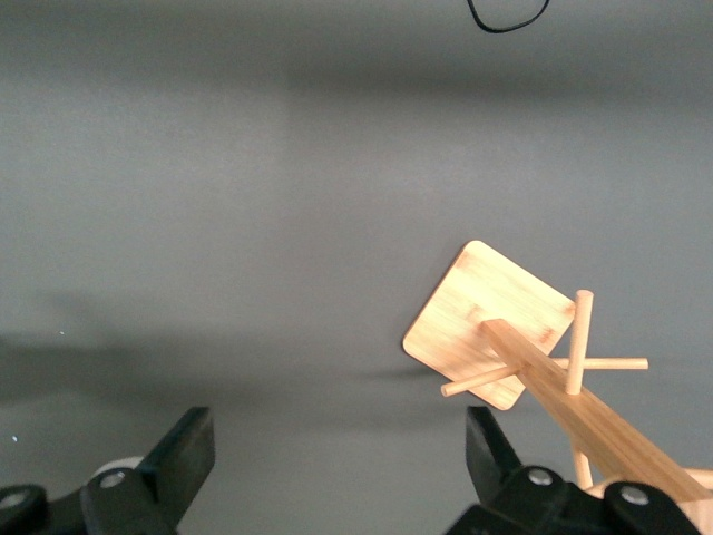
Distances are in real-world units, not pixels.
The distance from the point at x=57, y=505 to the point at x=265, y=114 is 47.4 cm.
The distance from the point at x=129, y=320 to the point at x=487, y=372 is 43.1 cm.
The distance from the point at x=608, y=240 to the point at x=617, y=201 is 4.8 cm.
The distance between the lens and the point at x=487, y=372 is 39.1 cm.
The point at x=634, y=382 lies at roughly 54.1 cm from the camera.
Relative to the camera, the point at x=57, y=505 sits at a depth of 10.3 cm.
